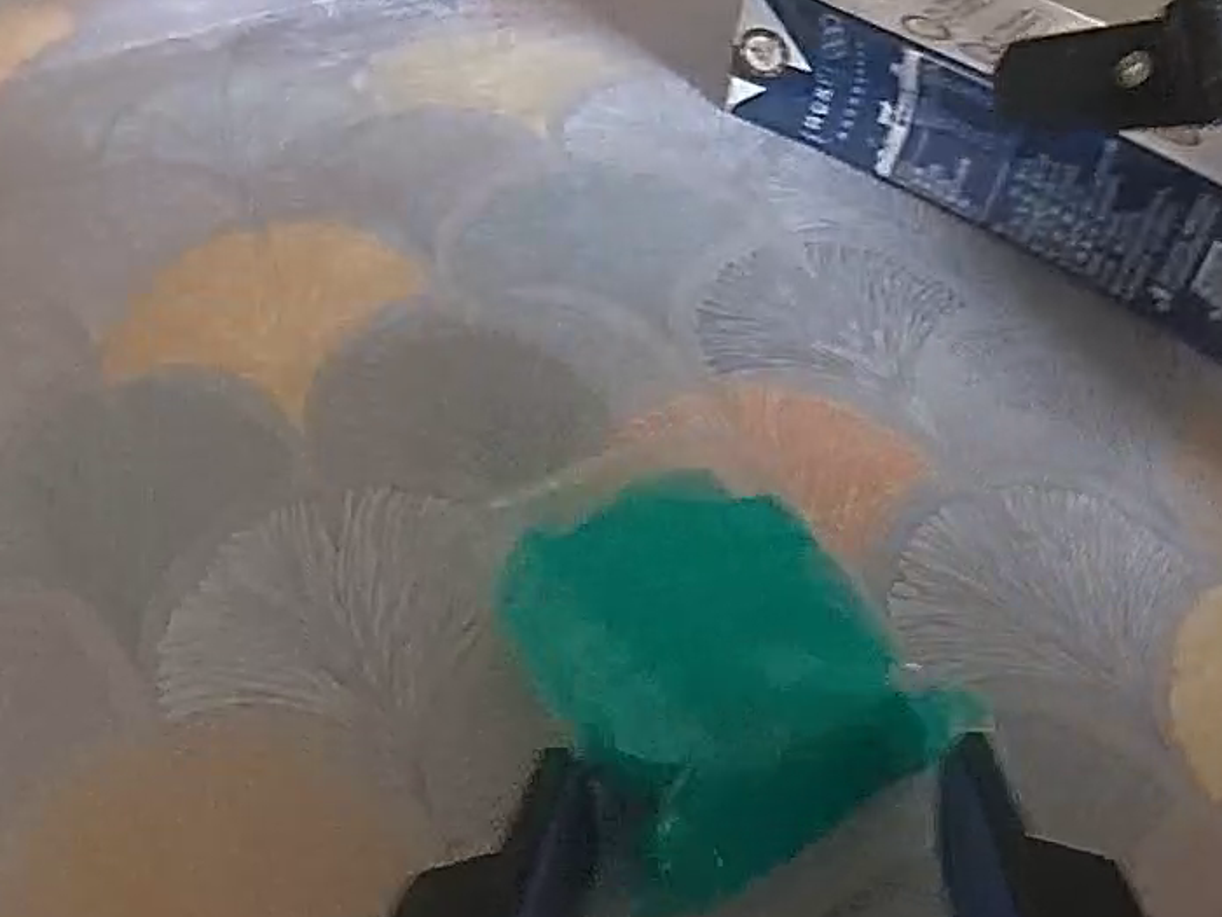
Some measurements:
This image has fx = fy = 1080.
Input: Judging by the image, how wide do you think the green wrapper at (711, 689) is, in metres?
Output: 0.039
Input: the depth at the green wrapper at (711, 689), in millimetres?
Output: 116
